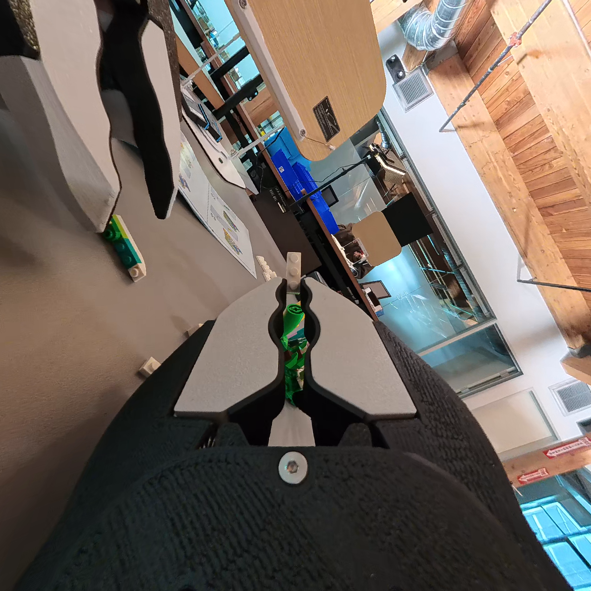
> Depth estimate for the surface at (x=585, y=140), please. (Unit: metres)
Looks like 2.180 metres.
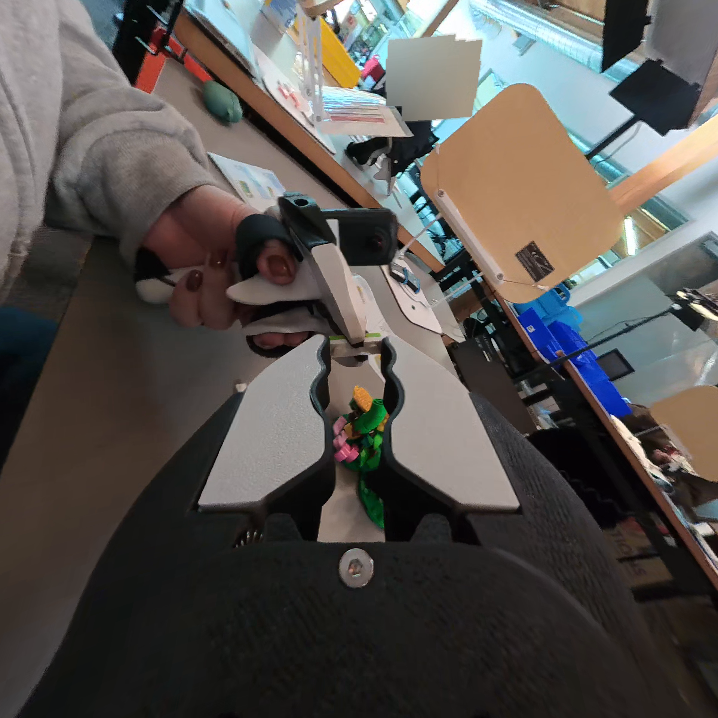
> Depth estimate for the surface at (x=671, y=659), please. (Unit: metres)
Looks like 2.665 metres.
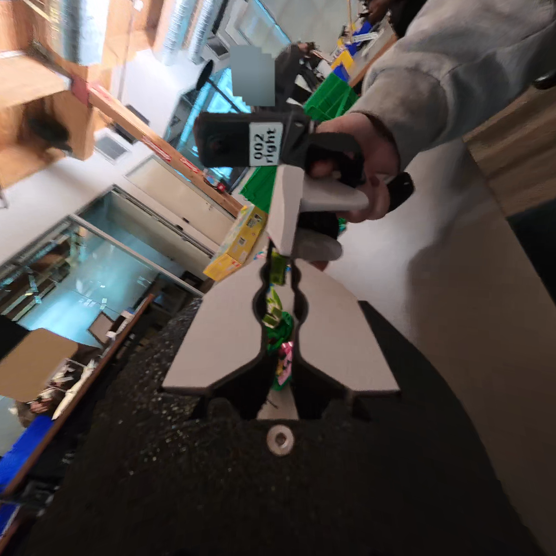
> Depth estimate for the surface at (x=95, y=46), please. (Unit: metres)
Looks like 2.329 metres.
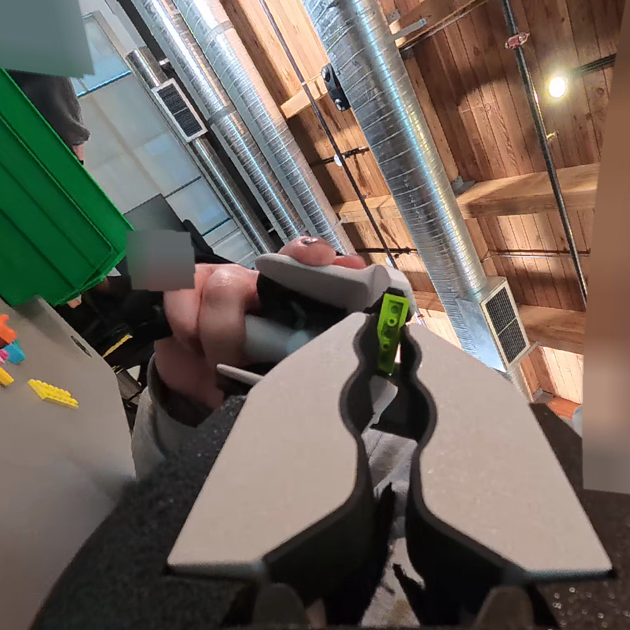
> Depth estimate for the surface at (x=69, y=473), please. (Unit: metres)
Looks like 0.262 metres.
